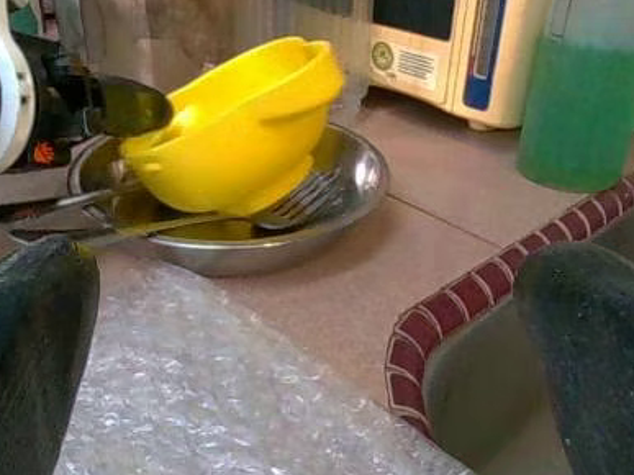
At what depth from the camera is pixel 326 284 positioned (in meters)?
0.296

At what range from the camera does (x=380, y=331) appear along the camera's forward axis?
27.0 cm

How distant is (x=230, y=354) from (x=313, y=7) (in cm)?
27.9

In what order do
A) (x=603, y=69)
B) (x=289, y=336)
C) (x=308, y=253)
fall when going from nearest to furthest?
(x=289, y=336), (x=308, y=253), (x=603, y=69)

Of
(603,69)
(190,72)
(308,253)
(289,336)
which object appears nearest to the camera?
(289,336)

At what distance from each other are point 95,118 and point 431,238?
0.563ft

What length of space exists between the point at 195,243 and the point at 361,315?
0.077 meters

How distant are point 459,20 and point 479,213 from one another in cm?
12.2

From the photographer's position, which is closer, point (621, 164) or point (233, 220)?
point (233, 220)

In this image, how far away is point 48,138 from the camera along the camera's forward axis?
0.861 ft

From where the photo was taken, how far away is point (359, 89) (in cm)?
45.3

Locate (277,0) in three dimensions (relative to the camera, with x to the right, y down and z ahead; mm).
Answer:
(-26, -156, 427)

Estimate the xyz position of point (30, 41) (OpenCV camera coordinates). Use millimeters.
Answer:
(-120, -82, 265)

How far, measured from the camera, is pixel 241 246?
0.926 ft

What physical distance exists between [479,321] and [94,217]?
0.605 ft

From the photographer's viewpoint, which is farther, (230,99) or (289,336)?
(230,99)

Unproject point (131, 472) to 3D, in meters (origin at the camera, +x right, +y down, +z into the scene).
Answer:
(-0.053, 0.068, 0.185)

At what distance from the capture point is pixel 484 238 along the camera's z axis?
338 mm

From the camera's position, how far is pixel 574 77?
35.4 cm

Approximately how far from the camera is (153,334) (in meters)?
0.236

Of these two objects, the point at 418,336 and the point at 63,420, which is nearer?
the point at 63,420

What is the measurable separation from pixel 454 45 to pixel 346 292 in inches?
7.65

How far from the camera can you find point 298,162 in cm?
31.4
